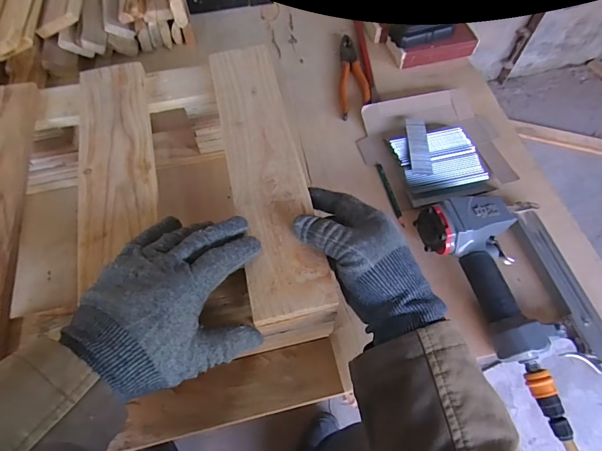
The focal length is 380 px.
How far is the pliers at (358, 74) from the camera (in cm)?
65.0
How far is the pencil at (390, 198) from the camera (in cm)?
53.4
